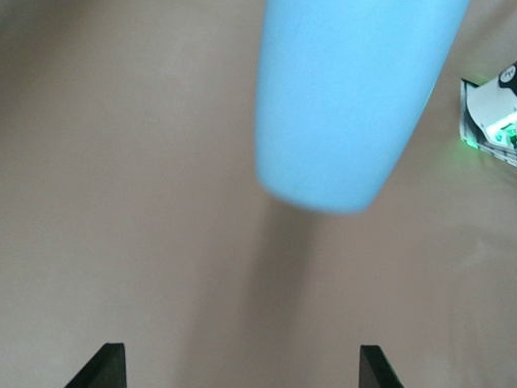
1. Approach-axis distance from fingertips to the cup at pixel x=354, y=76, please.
0.047 m along the approach axis.
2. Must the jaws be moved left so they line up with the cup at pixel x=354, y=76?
no
